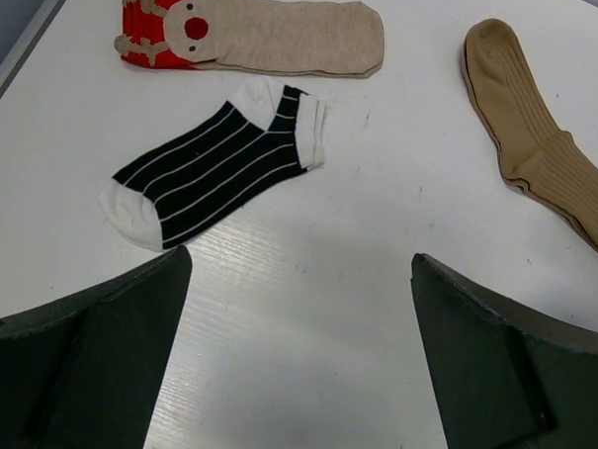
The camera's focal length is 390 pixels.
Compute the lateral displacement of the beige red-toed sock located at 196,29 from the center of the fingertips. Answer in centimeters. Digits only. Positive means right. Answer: -10.7
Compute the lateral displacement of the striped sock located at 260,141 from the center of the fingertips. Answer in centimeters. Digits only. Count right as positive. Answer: -4.5
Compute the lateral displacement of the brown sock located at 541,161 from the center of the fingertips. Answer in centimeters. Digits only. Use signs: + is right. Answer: +23.1
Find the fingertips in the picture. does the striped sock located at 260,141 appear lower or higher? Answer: Higher.
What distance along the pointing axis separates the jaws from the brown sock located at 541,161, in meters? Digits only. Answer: 0.209
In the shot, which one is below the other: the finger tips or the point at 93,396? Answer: The point at 93,396.
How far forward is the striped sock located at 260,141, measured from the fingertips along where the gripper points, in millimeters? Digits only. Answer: 185
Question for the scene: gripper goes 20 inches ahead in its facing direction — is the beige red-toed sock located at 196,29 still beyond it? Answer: No.
